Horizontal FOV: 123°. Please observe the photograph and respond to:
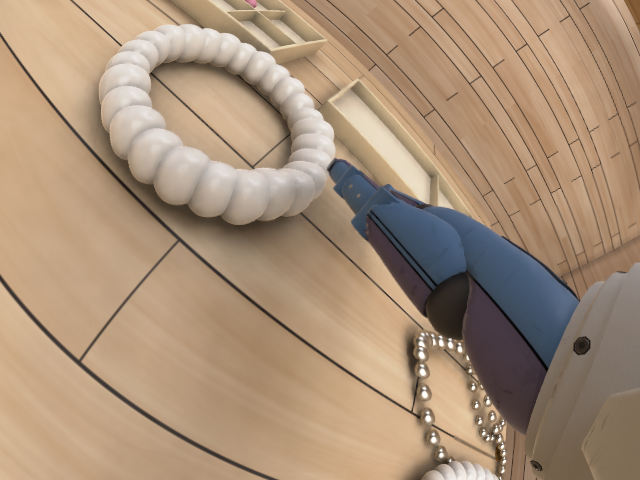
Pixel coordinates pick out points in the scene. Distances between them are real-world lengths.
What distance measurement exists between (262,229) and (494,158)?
998 millimetres

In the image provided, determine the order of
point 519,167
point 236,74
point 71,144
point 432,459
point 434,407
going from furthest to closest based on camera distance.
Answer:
point 519,167 → point 236,74 → point 434,407 → point 432,459 → point 71,144

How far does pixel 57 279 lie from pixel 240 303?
105 millimetres

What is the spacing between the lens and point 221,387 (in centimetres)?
13.8

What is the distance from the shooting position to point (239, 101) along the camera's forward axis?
0.815 feet

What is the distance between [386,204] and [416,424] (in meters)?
0.212

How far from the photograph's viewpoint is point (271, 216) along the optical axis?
19.2 cm

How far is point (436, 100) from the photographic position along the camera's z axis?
0.854m

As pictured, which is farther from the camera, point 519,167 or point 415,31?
point 519,167

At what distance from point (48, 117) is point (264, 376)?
21.4cm

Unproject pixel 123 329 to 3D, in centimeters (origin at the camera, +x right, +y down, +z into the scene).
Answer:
(-9.6, 4.4, 11.8)

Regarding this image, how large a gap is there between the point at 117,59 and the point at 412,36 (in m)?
0.899

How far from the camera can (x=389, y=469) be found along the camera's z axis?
0.178 metres

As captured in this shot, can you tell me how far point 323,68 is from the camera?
1.372ft

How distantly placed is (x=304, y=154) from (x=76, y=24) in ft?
0.830

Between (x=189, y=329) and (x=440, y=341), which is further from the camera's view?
(x=440, y=341)

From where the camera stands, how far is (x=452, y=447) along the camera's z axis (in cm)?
23.5

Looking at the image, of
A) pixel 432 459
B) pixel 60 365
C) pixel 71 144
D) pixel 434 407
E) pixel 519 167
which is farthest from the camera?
pixel 519 167

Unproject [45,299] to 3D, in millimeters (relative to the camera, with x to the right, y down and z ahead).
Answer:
(-129, 28, 96)

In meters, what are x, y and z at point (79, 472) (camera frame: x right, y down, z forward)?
(-0.106, 0.103, 0.070)

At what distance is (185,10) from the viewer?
9.90 inches

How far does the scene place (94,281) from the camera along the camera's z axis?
0.117m

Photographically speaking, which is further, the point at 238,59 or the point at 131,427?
the point at 238,59
